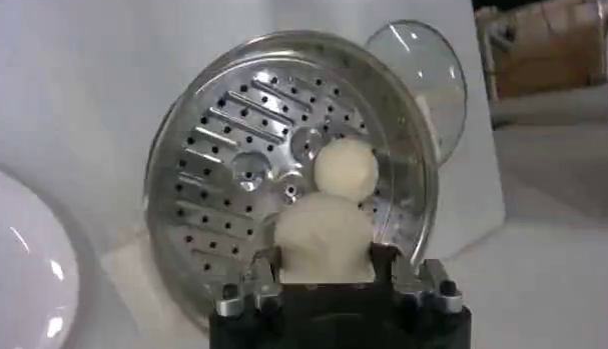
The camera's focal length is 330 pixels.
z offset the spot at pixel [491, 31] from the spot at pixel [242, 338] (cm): 159.8
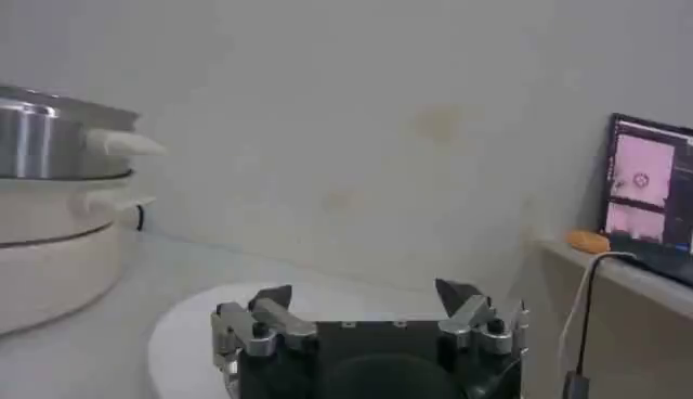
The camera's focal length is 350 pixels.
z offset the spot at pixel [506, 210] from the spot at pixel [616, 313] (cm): 22.0
